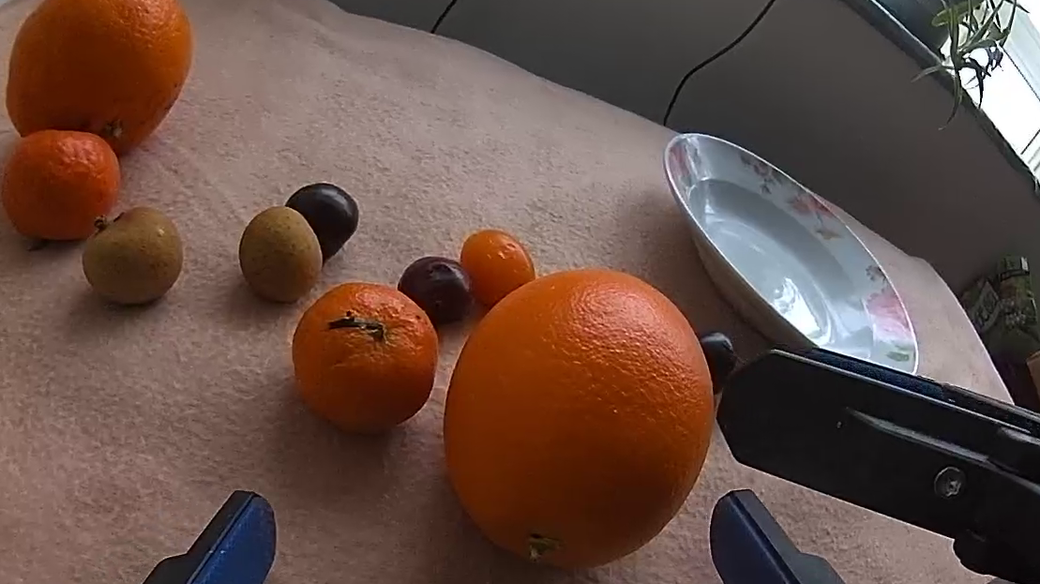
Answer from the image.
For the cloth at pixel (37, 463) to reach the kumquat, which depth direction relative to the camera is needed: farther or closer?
Farther.
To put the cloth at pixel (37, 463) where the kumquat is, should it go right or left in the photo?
Right.
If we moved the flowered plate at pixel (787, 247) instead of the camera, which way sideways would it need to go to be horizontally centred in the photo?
Left.
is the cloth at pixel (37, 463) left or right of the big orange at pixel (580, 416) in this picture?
Left.
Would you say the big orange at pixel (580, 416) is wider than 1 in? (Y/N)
Y.
